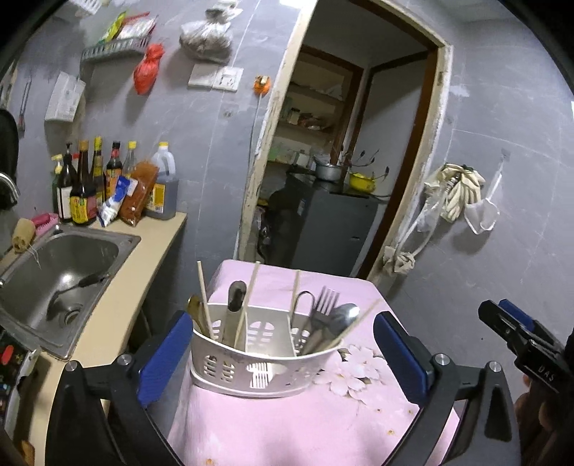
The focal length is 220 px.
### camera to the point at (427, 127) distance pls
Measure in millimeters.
About 766 mm.

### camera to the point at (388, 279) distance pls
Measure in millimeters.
About 1096 mm.

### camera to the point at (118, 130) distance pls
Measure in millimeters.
About 538 mm.

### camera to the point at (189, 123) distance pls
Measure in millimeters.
About 603 mm.

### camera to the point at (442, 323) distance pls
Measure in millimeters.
About 748 mm.

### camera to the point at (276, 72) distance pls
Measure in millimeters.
About 569 mm.

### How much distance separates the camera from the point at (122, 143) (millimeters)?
About 566 mm.

